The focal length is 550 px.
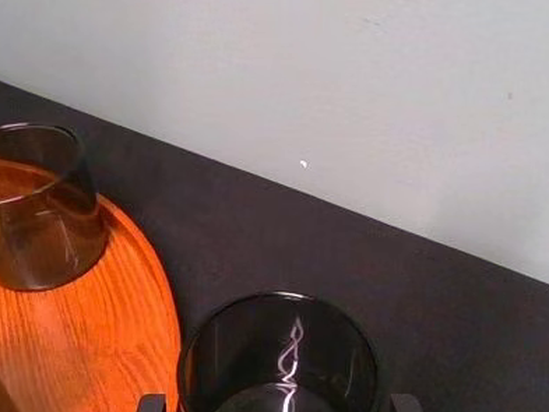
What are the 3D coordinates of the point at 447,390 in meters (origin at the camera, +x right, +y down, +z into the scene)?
(0.075, 0.080, 0.234)

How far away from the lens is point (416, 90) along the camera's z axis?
0.920 feet

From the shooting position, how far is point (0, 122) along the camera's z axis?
42.6 centimetres

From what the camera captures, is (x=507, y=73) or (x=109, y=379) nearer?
(x=109, y=379)

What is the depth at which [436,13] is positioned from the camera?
0.256m

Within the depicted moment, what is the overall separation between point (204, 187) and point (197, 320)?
112 millimetres

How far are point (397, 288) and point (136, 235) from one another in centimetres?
13.9

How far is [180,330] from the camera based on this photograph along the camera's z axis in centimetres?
26.0

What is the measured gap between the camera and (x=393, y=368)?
244 millimetres

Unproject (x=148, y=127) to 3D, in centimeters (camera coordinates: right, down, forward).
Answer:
(-9.3, -5.7, 40.9)

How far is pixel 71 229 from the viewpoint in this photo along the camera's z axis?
0.878 feet

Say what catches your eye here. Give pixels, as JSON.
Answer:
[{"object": "glass", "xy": [280, 384]}]

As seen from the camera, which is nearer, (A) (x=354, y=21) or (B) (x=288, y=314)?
(B) (x=288, y=314)

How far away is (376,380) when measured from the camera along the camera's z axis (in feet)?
0.579

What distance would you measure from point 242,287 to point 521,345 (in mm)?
137

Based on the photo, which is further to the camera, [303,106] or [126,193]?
[126,193]

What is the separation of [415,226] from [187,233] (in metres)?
0.133

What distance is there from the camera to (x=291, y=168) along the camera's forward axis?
1.163ft
